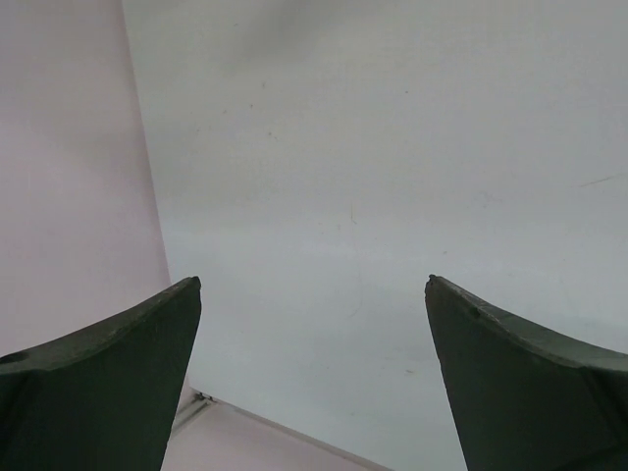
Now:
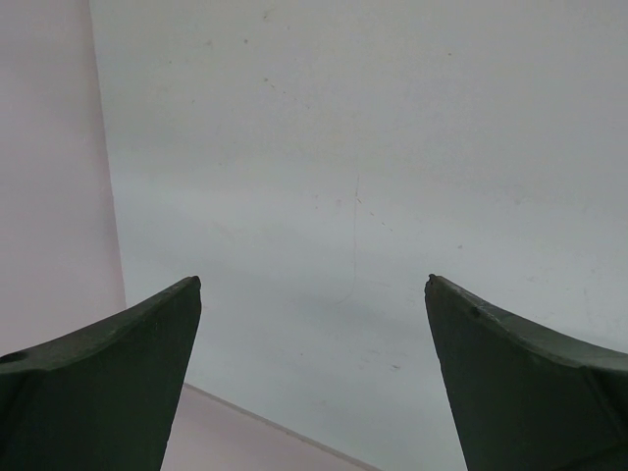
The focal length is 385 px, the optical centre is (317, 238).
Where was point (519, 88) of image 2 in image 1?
[467, 111]
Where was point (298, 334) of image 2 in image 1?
[321, 348]
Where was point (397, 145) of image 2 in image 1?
[378, 172]
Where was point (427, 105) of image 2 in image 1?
[396, 136]
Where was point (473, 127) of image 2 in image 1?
[436, 148]
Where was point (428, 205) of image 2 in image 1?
[411, 219]
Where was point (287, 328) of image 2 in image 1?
[311, 344]
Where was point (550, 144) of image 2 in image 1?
[502, 154]
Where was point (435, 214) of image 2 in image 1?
[418, 226]
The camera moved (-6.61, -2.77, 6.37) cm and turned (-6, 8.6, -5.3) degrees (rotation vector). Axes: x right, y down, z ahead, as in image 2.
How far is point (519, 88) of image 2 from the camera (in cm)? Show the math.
In image 1: (467, 111)
Lens distortion: small
Without the rotation = (467, 111) rotated by (6, -8.6, 5.3) degrees = (421, 84)
Parallax in x = 421 - 519 = -98 px
Pixels from centre = 421 - 317 = 104 px
Depth = (focal length * move right - pixels from centre * move ahead) / parallax = (385 * (-6.61) - 104 * 6.37) / (-98) = (-2544.85 - 662.48) / (-98) = -3207.33 / (-98) = 32.7 cm
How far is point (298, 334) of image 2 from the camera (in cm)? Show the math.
In image 1: (321, 348)
Lens distortion: small
Without the rotation = (321, 348) rotated by (6, -8.6, 5.3) degrees = (255, 304)
Parallax in x = 255 - 298 = -43 px
Pixels from centre = 255 - 317 = -62 px
Depth = (focal length * move right - pixels from centre * move ahead) / parallax = (385 * (-6.61) - (-62) * 6.37) / (-43) = (-2544.85 - (-394.94)) / (-43) = -2149.91 / (-43) = 50.0 cm
